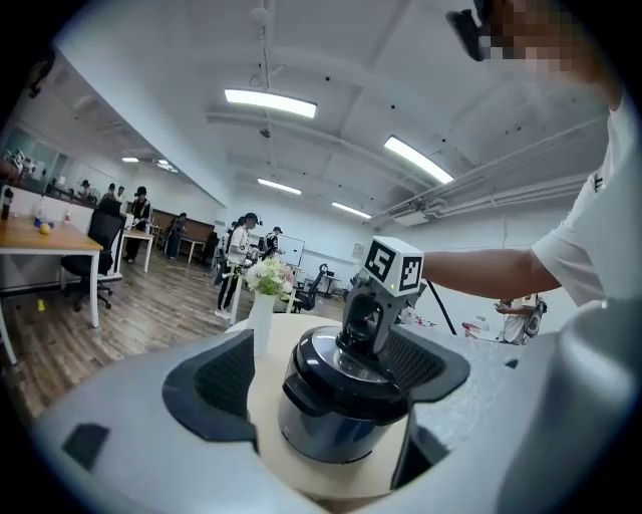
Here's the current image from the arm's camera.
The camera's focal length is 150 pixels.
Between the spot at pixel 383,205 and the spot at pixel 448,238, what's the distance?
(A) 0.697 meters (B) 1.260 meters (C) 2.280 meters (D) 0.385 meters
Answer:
C
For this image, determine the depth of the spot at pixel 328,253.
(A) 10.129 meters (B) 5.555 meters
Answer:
B
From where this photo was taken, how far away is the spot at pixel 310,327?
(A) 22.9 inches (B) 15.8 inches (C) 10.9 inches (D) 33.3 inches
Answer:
D
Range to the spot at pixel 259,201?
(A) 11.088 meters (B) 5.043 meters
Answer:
B
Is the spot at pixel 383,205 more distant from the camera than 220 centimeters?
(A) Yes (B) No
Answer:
A
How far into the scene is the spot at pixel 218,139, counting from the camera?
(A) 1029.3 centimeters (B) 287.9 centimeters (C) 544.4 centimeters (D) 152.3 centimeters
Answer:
B
